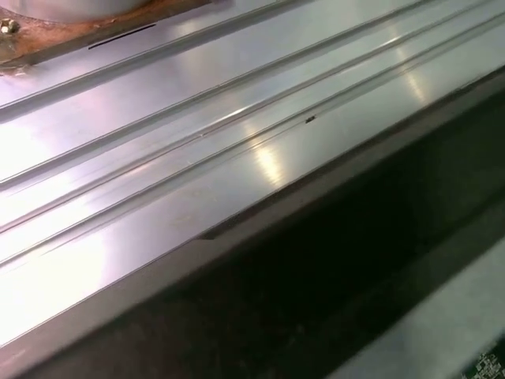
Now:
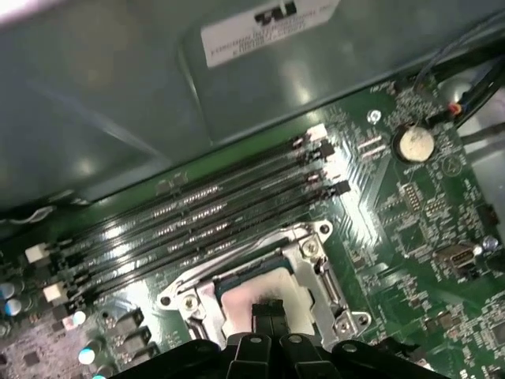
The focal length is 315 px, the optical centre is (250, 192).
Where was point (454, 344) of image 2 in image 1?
out of view
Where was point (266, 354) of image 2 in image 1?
out of view
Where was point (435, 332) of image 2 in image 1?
out of view
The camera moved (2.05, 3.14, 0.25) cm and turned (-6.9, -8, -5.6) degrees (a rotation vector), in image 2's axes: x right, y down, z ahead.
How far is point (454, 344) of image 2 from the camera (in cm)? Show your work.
Same point in image 1: out of view, so can't triangulate
Depth ≈ 17.9 cm
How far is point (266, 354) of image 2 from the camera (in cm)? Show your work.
Same point in image 1: out of view, so can't triangulate
Depth ≈ 9.8 cm
